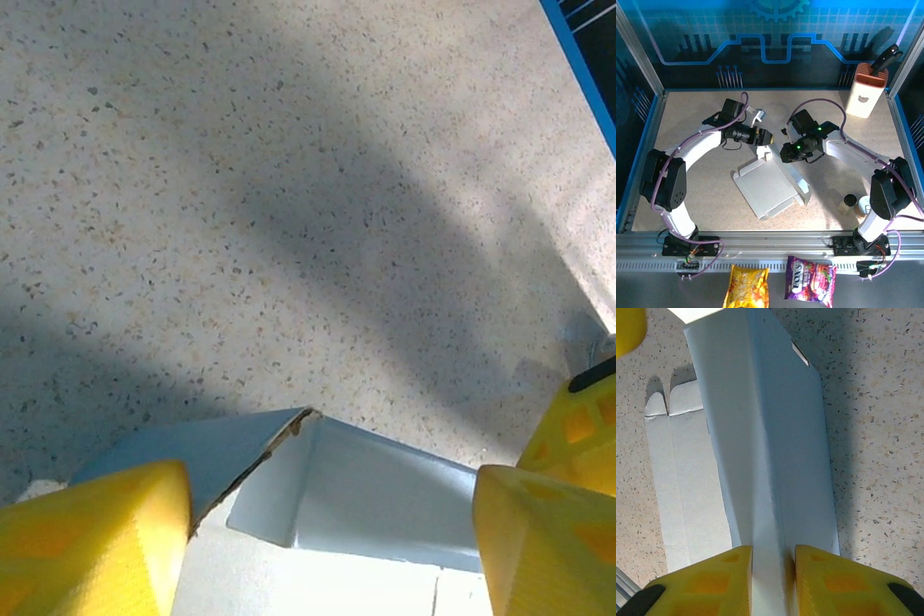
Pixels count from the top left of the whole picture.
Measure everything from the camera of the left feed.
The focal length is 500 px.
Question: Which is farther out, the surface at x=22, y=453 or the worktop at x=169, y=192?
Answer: the worktop at x=169, y=192

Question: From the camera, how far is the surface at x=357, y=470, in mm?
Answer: 119 millimeters

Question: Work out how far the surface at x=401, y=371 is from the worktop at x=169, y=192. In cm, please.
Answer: 16.9 centimeters

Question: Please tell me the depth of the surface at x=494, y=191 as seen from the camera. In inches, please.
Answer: 15.8 inches

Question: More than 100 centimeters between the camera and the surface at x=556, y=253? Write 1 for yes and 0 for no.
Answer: 0

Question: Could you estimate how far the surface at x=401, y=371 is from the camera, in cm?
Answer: 30.7 centimeters

